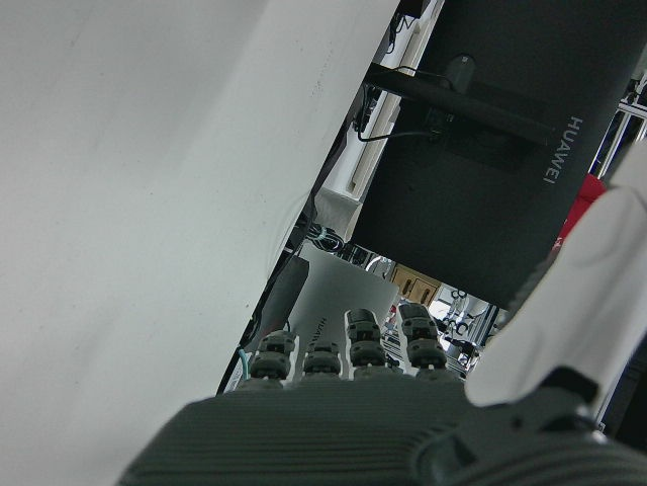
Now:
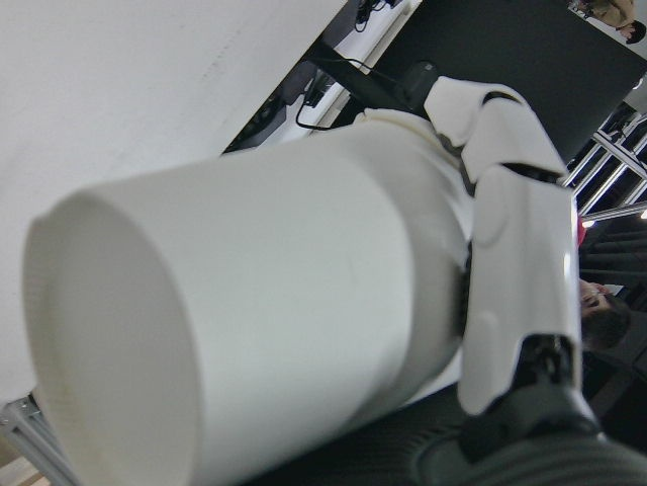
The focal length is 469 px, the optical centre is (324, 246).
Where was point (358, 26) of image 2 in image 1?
[389, 48]
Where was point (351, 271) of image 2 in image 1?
out of view
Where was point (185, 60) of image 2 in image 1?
[302, 79]
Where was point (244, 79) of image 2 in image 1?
[335, 94]
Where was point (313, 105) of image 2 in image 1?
[363, 129]
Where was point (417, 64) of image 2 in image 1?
[455, 58]
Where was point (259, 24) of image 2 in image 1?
[343, 42]
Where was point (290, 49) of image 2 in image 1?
[362, 63]
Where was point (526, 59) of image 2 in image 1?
[552, 25]
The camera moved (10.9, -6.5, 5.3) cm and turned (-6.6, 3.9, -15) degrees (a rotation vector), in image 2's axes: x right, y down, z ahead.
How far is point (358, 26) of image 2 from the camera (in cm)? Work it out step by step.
Match in image 1: (389, 48)
Lens distortion: small
With the camera's turn undone = (389, 48) rotated by (6.6, -3.9, 15) degrees = (418, 5)
Disparity in x = 418 − 358 = 60 px
Pixels from centre = 418 − 324 = 94 px
Depth = (focal length × move right − pixels from centre × move ahead) / disparity = (469 × 10.9 − 94 × 5.3) / 60 = (5112.1 − 498.2) / 60 = 4613.9 / 60 = 76.9 cm
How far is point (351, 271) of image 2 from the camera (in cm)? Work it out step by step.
Match in image 1: out of view, so can't triangulate
Estimated depth ≈ 9.6 cm
